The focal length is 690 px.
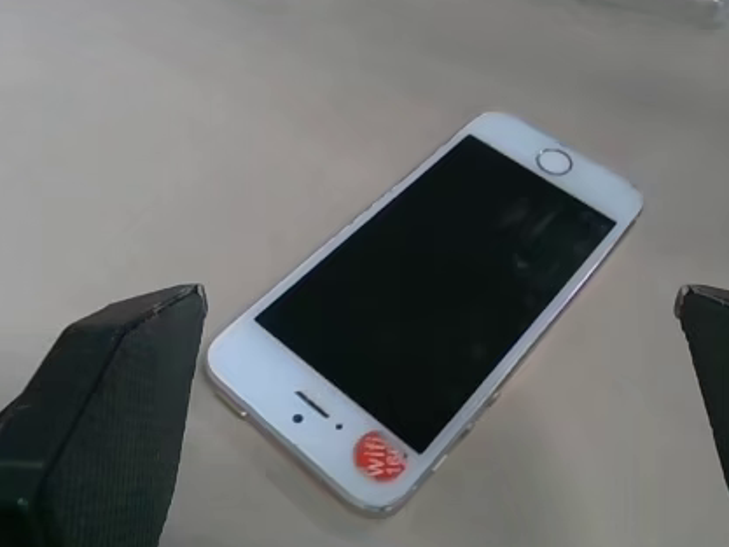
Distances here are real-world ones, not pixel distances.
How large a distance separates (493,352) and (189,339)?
0.079 m

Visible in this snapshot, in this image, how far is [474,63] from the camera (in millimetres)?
218

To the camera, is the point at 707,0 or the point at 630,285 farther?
the point at 707,0

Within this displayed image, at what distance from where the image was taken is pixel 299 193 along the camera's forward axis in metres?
0.179

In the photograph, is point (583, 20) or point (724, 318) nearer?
point (724, 318)

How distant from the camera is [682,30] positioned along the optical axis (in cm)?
23.8

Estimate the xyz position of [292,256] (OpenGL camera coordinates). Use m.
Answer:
(-0.017, 0.004, -0.168)

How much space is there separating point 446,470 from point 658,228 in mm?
92

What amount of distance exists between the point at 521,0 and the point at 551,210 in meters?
0.098

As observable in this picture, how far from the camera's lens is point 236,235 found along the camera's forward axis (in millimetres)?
169

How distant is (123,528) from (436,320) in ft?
0.322

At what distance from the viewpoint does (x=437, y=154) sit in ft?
0.623

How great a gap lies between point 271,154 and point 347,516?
9.7 cm

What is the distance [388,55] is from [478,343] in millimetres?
104

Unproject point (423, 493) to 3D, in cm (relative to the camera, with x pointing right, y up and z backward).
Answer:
(1.2, -4.4, -13.7)

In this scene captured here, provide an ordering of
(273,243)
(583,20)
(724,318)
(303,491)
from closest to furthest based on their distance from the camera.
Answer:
(724,318)
(303,491)
(273,243)
(583,20)

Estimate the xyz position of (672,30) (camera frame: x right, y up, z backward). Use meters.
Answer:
(0.106, 0.084, -0.237)

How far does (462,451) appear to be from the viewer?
14.3 centimetres

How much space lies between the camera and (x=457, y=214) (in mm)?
179

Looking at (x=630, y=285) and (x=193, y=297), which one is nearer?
(x=193, y=297)

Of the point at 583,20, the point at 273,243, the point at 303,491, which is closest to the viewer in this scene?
the point at 303,491

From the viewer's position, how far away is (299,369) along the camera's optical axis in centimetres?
14.9

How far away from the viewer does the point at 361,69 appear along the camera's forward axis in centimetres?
21.1
